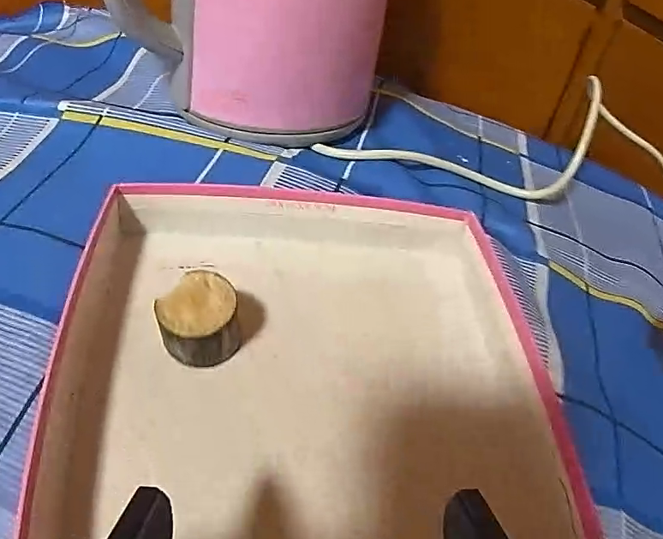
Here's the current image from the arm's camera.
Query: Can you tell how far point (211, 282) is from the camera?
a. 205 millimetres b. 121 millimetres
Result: a.
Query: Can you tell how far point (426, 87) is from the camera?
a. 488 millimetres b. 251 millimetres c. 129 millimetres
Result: a.
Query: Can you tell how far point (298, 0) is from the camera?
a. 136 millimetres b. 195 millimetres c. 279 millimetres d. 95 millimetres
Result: c.
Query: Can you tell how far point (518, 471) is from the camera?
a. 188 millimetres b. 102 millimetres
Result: a.
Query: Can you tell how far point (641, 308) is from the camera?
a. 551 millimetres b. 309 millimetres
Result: b.
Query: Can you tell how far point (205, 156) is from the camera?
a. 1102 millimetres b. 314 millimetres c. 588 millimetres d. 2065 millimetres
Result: b.
